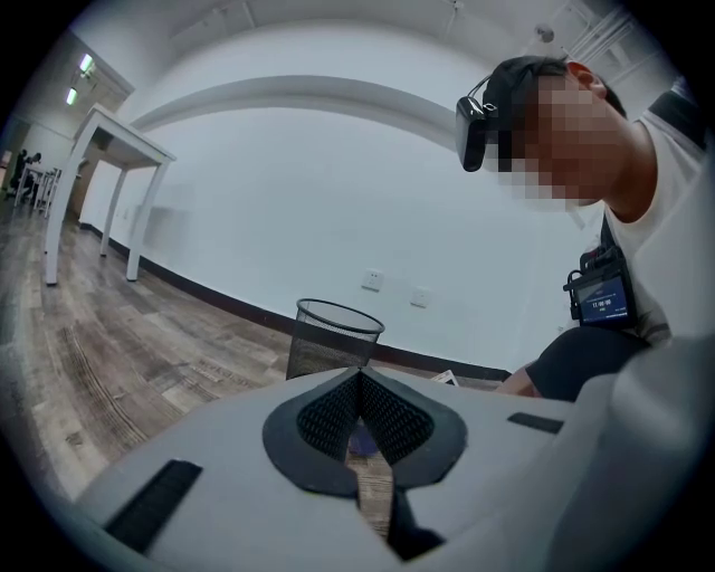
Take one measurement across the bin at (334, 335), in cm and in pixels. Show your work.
Physical span ≈ 19.7 cm
Edge pixels: (291, 337), (373, 350)
Apparent span = √((373 − 291)² + (350 − 337)²) = 83 px
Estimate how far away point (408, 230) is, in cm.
81.6
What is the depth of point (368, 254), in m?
0.812
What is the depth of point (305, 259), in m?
0.800
